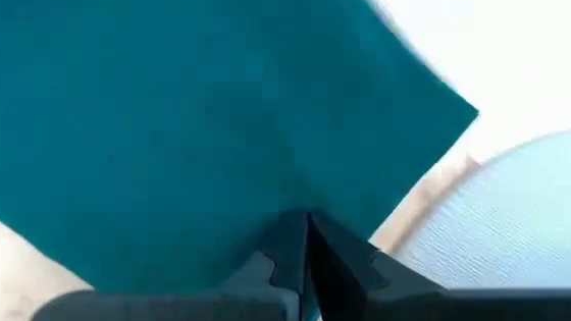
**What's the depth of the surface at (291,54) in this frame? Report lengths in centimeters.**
10.7

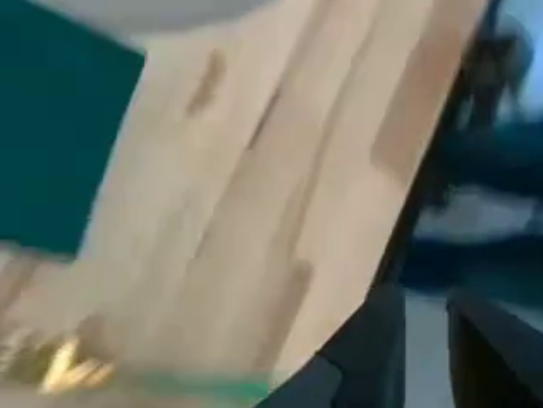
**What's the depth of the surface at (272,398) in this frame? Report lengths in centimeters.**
6.4

